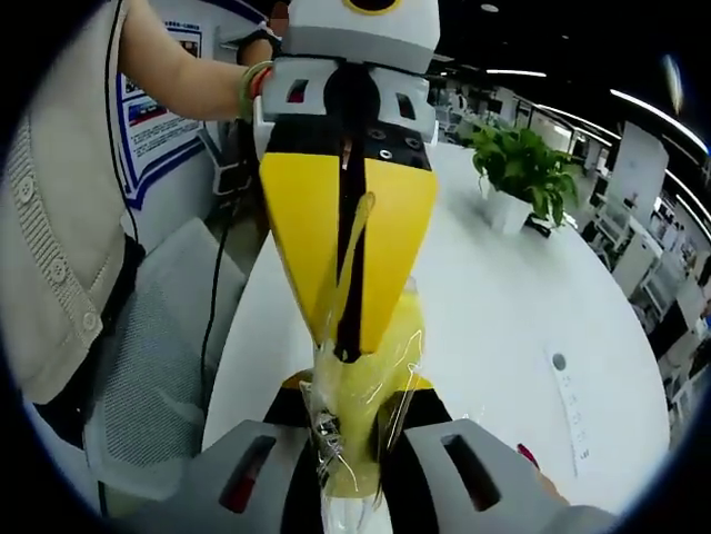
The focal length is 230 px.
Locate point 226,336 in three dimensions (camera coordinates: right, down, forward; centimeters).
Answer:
(-23.5, 13.1, 36.1)

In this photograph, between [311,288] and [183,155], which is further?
[183,155]

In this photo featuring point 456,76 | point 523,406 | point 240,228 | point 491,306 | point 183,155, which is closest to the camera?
point 523,406

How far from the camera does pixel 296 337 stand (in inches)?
13.87

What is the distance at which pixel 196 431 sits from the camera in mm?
225

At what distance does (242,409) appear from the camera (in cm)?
25.2

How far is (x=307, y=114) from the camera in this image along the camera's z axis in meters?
0.07

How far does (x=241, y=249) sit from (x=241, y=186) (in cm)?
58.7

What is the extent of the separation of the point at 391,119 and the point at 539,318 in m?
0.52

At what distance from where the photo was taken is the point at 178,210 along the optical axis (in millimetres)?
1422

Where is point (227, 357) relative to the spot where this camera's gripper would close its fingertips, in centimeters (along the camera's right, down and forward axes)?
(-21.7, 9.3, 18.3)

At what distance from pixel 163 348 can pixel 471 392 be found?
0.46 metres

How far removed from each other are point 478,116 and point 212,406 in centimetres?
605.5

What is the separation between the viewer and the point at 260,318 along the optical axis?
37.3 centimetres

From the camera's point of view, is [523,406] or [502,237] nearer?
[523,406]

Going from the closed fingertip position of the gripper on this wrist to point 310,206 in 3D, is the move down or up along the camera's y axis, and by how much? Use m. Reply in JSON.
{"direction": "up", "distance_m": 0.071}

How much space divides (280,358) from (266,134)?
0.33 metres

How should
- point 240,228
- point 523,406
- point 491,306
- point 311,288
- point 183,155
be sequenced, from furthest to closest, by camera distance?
point 240,228 → point 183,155 → point 491,306 → point 523,406 → point 311,288

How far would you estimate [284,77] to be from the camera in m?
0.08

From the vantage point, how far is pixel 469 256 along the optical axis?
52.6cm

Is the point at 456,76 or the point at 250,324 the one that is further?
the point at 456,76

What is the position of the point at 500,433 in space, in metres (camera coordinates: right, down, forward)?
(0.210, 0.247, 0.226)

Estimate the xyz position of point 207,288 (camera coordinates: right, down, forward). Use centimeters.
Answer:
(-26.0, 4.3, 34.8)

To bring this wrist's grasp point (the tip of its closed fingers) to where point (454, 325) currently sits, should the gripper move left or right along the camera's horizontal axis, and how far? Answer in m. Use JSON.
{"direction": "right", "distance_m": 0.162}

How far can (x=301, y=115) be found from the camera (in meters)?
0.07

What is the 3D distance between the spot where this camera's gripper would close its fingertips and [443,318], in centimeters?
30.3

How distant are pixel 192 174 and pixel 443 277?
2.00 m
